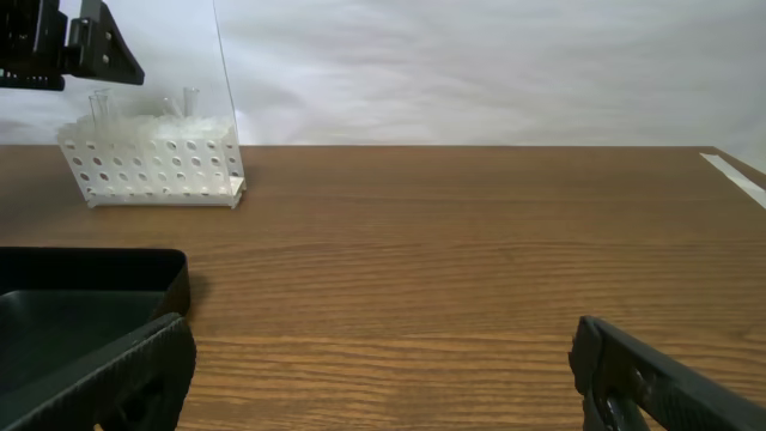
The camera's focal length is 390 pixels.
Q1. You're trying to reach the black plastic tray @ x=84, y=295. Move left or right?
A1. left

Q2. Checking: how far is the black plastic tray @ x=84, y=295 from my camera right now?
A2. 34cm

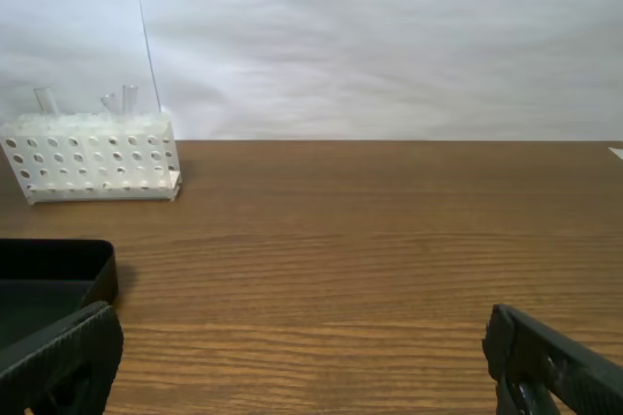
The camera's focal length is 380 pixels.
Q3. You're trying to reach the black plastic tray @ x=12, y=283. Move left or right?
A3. left

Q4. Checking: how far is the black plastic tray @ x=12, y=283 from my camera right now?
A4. 34cm

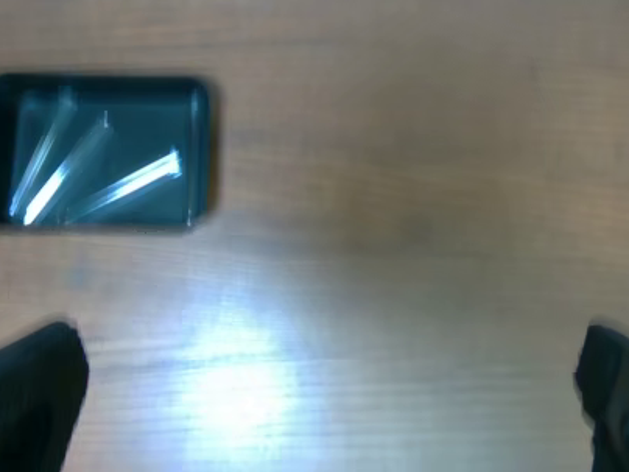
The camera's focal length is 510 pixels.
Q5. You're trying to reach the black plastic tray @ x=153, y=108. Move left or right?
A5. left

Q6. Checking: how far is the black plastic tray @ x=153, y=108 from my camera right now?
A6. 45cm

